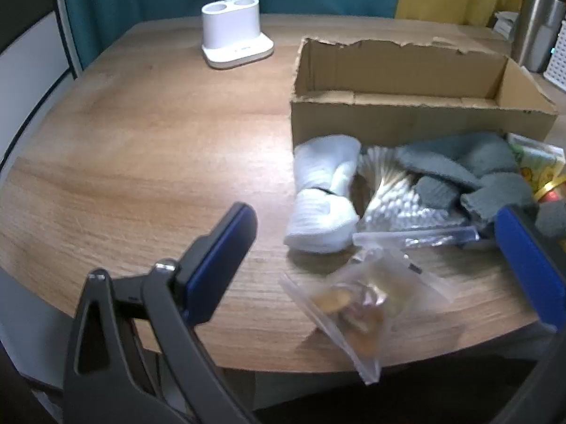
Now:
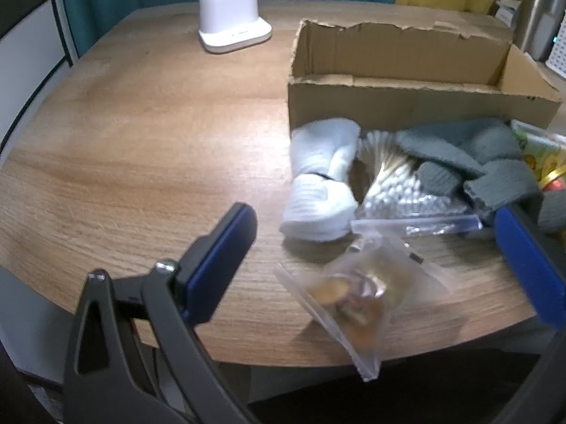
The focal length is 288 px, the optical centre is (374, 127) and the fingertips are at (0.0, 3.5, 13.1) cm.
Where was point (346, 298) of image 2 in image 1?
[348, 307]
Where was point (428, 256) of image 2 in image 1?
[427, 266]
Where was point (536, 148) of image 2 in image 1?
[532, 161]
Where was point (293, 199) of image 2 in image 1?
[296, 213]
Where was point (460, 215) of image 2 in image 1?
[457, 227]
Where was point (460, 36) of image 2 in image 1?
[457, 51]
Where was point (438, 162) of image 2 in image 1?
[436, 176]
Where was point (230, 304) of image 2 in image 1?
[237, 314]
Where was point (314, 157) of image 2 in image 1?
[316, 172]
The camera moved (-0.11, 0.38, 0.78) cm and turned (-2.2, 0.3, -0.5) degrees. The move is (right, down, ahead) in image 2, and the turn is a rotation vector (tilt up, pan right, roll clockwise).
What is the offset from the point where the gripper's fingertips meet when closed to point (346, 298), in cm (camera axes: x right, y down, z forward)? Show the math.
In image 1: (348, 307)
Lens distortion: too large to triangulate
Estimated depth ≈ 12.3 cm
Right of the camera ≈ -1.4 cm
Down from the camera ≈ 8.5 cm
From the fingertips = (right, down, depth) − fingertips = (-1.4, 8.5, 12.3) − (0.0, 3.5, 13.1) = (-1.4, 5.0, -0.8) cm
If I closed now, would that point be between the fingertips? no
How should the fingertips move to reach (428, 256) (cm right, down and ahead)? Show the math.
In image 1: (427, 266)
Lens distortion: too large to triangulate
Estimated depth ≈ 18.4 cm
Right of the camera ≈ 3.7 cm
Down from the camera ≈ 9.0 cm
From the fingertips = (right, down, depth) − fingertips = (3.7, 9.0, 18.4) − (0.0, 3.5, 13.1) = (3.7, 5.5, 5.3) cm
If I closed now, would that point be between the fingertips? no
